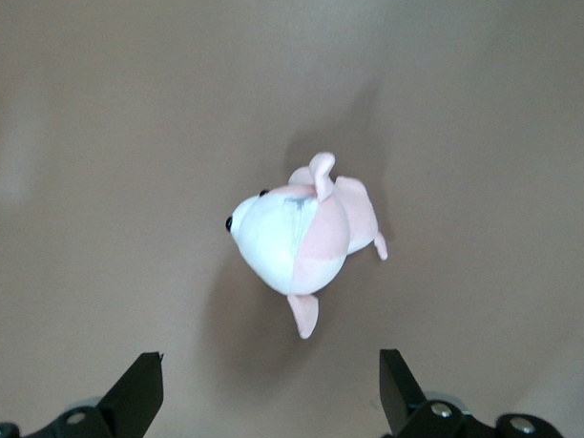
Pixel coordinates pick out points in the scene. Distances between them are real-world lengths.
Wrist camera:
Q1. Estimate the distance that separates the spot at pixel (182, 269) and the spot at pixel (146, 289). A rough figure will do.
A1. ~66 millimetres.

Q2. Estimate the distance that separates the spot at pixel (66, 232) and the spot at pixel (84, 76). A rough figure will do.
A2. ~213 millimetres.

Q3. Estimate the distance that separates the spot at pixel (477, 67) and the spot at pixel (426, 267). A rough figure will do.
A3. ~246 millimetres.

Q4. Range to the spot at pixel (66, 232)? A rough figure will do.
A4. ~517 millimetres.

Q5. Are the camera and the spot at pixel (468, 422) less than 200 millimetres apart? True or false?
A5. True.

